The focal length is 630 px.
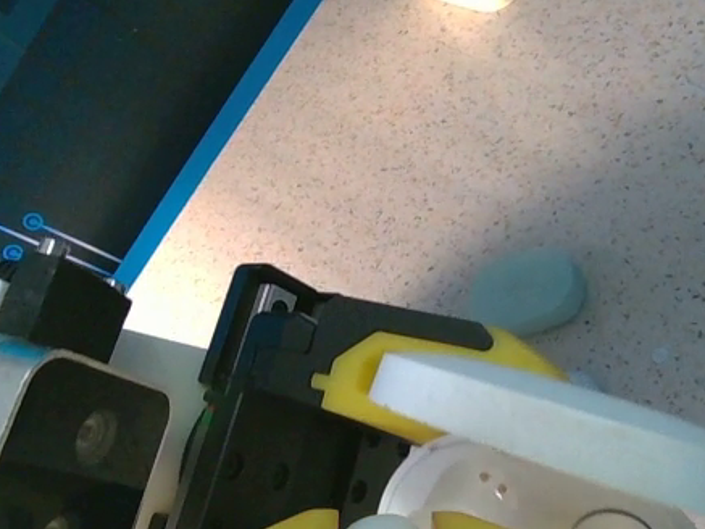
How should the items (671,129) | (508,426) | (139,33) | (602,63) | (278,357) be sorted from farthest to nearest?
(139,33) → (602,63) → (671,129) → (278,357) → (508,426)

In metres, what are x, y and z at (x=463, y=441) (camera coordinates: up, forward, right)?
(-0.033, 0.114, 0.021)

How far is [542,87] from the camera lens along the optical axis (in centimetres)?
40.2

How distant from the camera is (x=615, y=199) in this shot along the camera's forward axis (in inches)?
13.29

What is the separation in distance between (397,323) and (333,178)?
14.72 inches

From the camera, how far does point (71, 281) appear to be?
0.379 feet

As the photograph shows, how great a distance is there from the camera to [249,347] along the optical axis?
0.15m

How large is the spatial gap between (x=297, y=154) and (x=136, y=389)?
17.40 inches

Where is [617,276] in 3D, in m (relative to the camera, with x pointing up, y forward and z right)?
(-0.006, 0.319, 0.136)

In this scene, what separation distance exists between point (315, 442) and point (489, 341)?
6.1cm

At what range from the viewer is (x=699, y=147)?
0.32 m

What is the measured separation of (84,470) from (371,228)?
0.35m

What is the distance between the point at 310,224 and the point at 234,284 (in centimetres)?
32.9

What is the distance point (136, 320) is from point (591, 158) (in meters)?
0.43

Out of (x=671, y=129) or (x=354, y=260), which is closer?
(x=671, y=129)

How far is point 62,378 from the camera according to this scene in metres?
0.10

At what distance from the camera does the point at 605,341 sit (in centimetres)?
30.9

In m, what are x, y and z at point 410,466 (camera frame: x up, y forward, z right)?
(-0.039, 0.118, 0.011)

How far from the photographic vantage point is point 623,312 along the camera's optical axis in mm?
309

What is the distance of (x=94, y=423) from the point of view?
10.8 cm

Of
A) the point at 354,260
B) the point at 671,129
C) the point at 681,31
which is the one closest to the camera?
the point at 671,129

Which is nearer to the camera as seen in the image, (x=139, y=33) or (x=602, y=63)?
(x=602, y=63)

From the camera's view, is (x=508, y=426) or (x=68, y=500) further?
(x=68, y=500)
